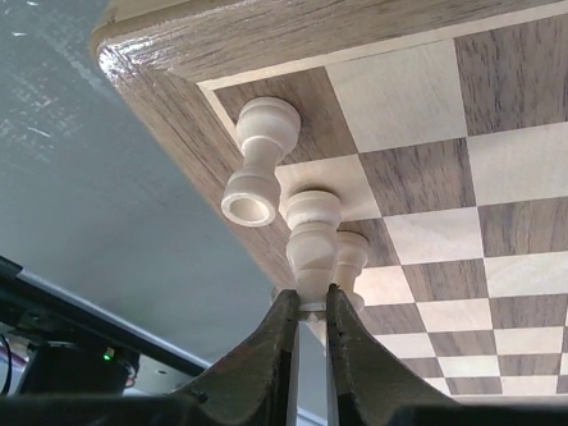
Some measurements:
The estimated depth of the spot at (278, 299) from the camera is 12.9 cm.
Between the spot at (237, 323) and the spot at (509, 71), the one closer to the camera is the spot at (509, 71).
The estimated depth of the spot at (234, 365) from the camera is 8.8 cm.
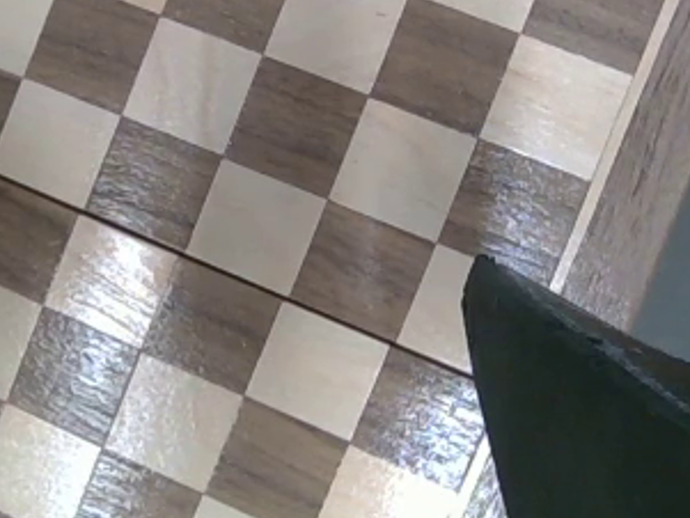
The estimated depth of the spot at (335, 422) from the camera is 24.8 cm.
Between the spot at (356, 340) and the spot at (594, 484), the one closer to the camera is the spot at (594, 484).
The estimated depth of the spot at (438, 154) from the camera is 24.2 cm.
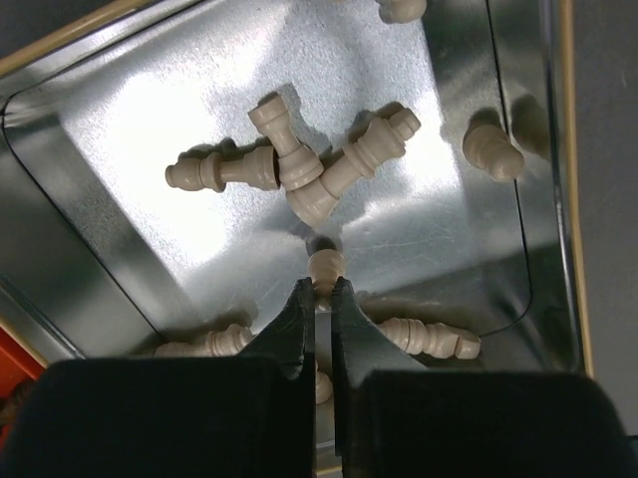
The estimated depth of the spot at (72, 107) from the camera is 14.2 cm.
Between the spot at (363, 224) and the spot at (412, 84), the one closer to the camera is the spot at (412, 84).
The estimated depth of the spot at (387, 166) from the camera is 15.5 cm.
